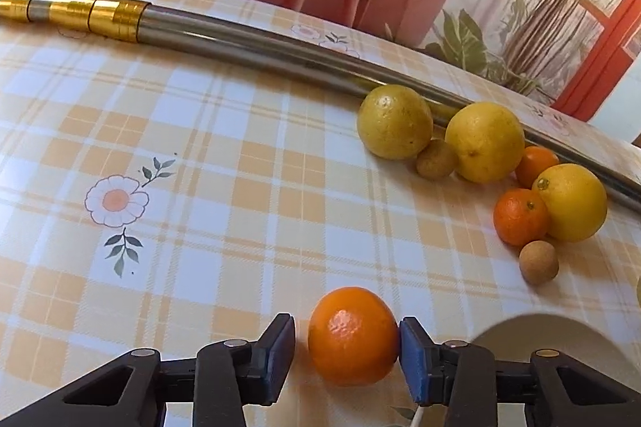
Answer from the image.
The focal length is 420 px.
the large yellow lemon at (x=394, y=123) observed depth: 0.234 m
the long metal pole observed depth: 0.233 m
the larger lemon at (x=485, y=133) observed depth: 0.251 m
